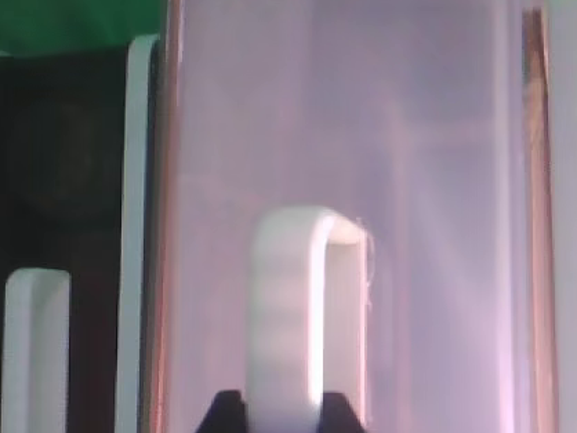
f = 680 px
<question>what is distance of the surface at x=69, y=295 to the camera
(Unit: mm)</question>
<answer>326 millimetres, roughly.</answer>
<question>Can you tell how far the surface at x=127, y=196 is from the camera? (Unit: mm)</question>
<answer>I'd estimate 333 millimetres.</answer>
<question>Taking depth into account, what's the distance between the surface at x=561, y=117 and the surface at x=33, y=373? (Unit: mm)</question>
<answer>242 millimetres</answer>
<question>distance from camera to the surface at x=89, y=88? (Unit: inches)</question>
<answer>Its depth is about 14.1 inches.</answer>
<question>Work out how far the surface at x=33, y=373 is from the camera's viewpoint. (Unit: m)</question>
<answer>Depth: 0.289 metres.</answer>
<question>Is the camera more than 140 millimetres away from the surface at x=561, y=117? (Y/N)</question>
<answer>Y</answer>
